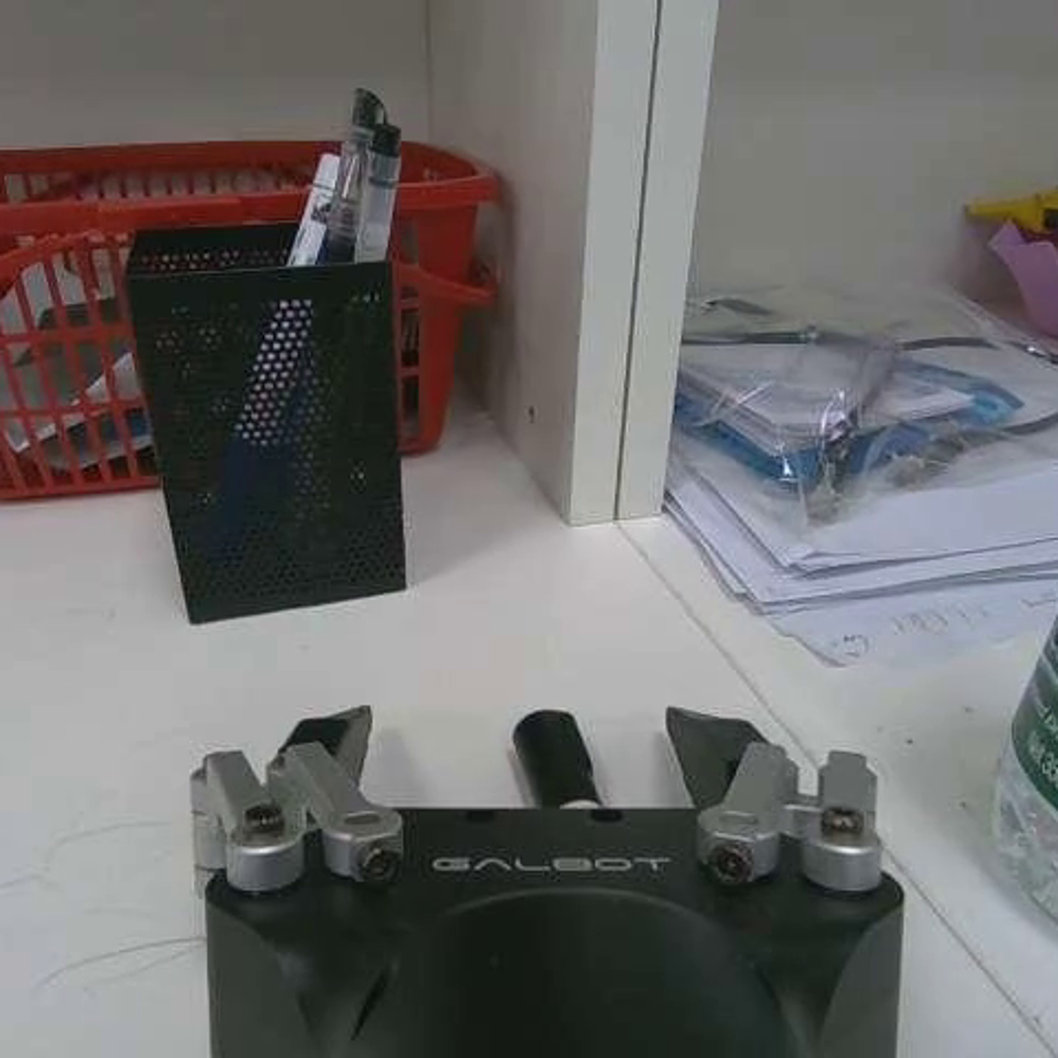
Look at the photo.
Q: What width must the gripper clear to close on the pen holder? A rough figure will do. Tell me briefly.
A: To grasp the pen holder, the gripper must open about 7 cm.
Q: Tell me how long the pen holder is, end to end. A rough figure will do. Tell me briefly.
A: The longest side of the pen holder is approximately 13 cm.
